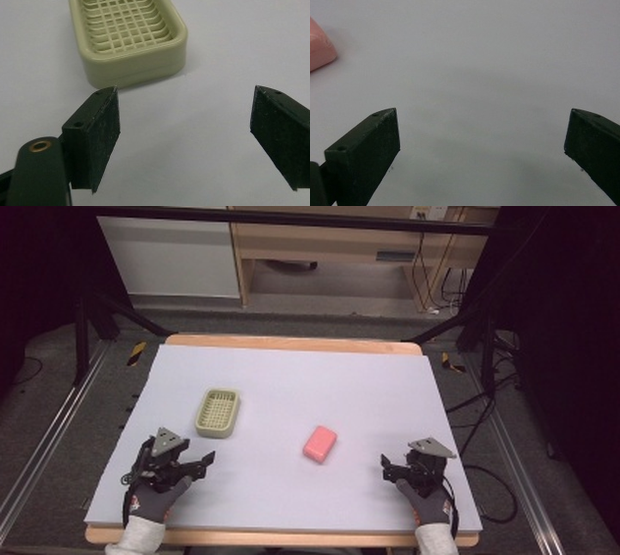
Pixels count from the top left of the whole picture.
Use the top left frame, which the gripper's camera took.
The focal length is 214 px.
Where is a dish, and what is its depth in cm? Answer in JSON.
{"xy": [128, 26], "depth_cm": 19.1}
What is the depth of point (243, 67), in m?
0.190
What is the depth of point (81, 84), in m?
0.173
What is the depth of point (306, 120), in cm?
7.1
